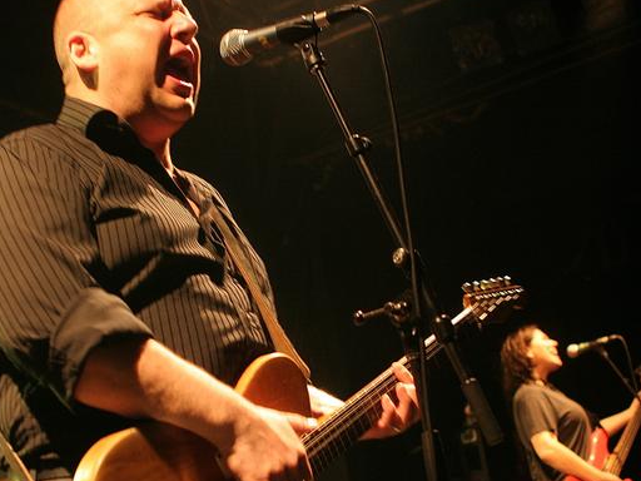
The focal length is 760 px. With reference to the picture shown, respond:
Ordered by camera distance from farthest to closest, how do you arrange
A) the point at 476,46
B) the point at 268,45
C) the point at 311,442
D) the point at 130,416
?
1. the point at 476,46
2. the point at 268,45
3. the point at 311,442
4. the point at 130,416

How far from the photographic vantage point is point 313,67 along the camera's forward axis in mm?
2583

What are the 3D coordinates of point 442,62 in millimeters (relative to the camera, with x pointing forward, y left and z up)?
(8139, -1302, 1902)

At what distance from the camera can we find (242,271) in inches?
94.9

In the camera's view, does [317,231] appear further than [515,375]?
Yes

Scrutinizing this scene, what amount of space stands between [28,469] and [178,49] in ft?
4.37

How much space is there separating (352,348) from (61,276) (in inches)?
276

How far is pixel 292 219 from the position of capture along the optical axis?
8.43 meters

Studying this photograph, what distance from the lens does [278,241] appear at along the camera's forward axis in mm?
8153

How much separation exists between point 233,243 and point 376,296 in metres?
6.31

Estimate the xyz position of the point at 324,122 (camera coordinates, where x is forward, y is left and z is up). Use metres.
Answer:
(8.49, -0.05, 1.32)

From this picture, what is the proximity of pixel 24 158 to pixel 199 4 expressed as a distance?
550 centimetres

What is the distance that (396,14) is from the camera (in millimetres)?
7865

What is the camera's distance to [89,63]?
229 centimetres

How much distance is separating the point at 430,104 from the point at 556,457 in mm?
3887

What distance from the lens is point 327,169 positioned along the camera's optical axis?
28.7 feet

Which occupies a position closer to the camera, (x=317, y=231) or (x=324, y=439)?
(x=324, y=439)

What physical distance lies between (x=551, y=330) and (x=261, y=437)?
7385 millimetres

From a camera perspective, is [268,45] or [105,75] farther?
[268,45]

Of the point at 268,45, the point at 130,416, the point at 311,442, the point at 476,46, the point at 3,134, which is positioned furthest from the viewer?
the point at 476,46

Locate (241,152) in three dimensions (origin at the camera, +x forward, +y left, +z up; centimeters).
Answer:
(798, 83, 92)

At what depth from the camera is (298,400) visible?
219cm

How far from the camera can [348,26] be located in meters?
7.97
